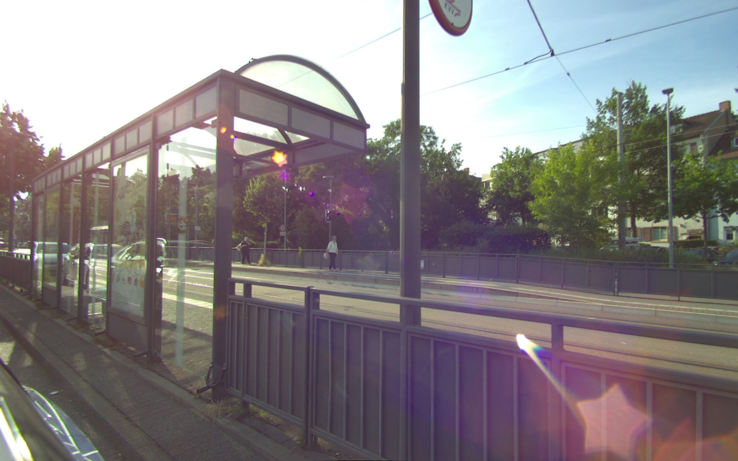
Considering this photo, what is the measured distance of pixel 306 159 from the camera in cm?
513

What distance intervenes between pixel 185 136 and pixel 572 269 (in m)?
11.9

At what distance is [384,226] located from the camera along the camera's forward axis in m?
34.0

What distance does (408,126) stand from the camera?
1905 mm

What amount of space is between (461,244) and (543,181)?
21.6ft

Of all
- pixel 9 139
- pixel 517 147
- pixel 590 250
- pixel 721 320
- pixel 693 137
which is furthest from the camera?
pixel 693 137

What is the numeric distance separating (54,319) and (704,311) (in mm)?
12199

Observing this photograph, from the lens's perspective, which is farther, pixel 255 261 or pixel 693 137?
pixel 693 137

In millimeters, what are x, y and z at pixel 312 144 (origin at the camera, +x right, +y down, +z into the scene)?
(-674, -1086, 5055)

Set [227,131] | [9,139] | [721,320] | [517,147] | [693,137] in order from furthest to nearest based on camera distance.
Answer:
[693,137], [517,147], [9,139], [721,320], [227,131]

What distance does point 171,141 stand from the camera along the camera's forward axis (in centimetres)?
408

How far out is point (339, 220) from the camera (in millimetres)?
33341

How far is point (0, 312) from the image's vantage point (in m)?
7.20

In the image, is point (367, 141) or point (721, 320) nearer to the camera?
point (367, 141)

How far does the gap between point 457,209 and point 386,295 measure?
21.5m

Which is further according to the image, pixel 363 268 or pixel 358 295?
pixel 363 268

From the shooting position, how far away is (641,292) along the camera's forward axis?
35.6ft

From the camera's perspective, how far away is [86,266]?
579 cm

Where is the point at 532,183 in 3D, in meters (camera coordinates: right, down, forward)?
(10.83, -2.88, 24.57)

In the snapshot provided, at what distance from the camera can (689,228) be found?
133ft

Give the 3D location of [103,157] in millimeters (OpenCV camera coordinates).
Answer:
(-3427, -924, 5058)

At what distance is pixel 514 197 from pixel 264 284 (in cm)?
2298

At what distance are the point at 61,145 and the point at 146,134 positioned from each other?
14.4 metres
